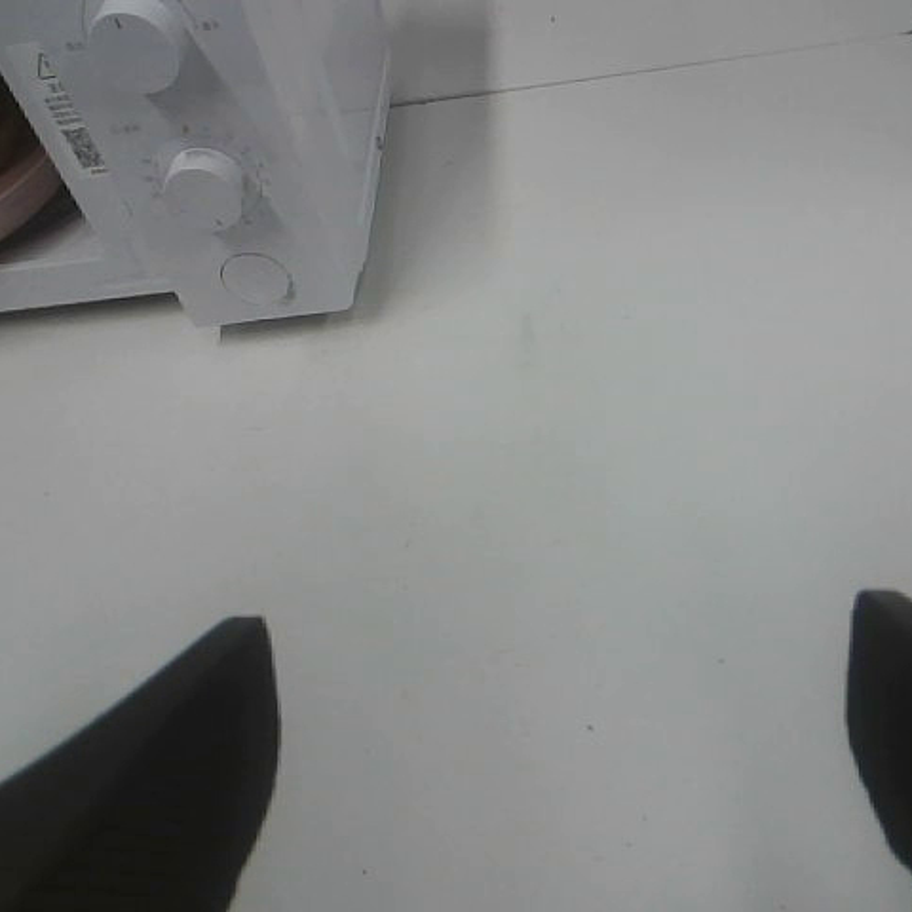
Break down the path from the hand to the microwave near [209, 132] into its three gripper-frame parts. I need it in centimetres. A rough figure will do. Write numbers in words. Left: fifteen centimetres; up: four centimetres; forward: thirty-eight centimetres
